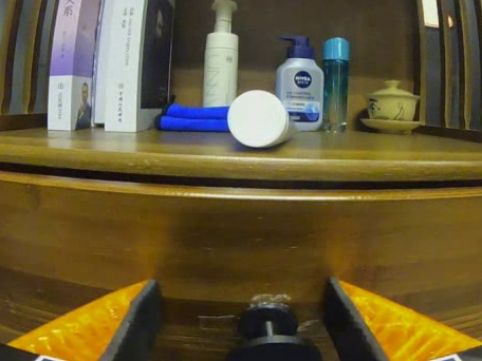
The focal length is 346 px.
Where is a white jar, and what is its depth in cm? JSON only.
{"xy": [259, 118], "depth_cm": 20.9}
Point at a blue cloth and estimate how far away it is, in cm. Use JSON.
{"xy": [195, 123], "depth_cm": 36.8}
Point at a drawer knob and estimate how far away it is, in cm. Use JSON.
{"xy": [273, 351], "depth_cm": 10.9}
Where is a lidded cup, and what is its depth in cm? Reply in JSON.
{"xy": [392, 104], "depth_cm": 44.5}
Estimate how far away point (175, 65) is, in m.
0.530
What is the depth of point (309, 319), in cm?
15.0
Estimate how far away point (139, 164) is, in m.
0.184
